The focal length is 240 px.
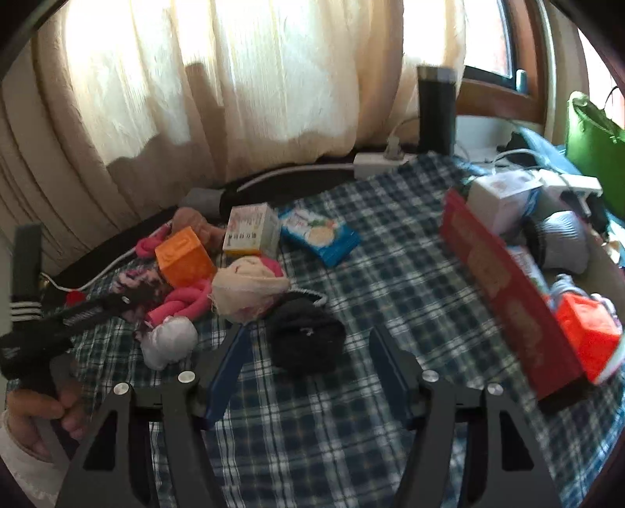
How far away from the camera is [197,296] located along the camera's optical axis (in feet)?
0.75

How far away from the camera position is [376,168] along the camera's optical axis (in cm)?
34.6

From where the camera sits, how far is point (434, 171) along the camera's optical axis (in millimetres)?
310

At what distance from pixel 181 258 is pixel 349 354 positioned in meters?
0.19

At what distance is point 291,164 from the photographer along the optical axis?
0.42 metres

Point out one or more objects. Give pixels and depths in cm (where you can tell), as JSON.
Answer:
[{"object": "black rolled sock", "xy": [306, 339], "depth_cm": 15.1}, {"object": "white power strip", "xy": [378, 162], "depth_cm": 34.2}, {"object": "red container box", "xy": [508, 289], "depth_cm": 14.3}, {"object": "cream sock ball", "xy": [250, 289], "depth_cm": 18.6}, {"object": "green bag", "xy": [590, 133]}, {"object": "blue snack packet", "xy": [320, 234], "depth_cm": 25.1}]

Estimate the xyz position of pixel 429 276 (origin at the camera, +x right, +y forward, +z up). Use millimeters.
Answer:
(118, 209, -9)

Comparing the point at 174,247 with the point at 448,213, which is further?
the point at 174,247

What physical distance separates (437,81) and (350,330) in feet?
1.25

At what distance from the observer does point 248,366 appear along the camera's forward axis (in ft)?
0.60

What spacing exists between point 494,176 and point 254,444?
330mm

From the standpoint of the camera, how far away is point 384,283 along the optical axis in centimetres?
21.5

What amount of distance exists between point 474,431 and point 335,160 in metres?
0.45

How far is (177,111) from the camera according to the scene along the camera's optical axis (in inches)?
11.61

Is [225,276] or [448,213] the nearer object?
[225,276]

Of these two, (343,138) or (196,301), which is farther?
(343,138)

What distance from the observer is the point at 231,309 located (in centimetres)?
18.8

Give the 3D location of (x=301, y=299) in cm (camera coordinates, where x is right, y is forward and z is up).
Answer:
(-0.5, 18.6, -2.5)
